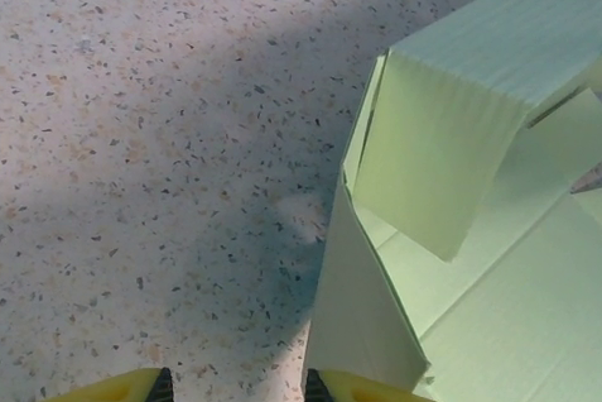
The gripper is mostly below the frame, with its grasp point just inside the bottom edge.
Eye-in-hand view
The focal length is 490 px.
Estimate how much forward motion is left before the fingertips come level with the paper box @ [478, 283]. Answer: 11.3 cm
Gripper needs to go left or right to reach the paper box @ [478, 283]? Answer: right
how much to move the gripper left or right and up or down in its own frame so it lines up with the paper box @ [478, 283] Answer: 10.5 cm right / 5.2 cm down
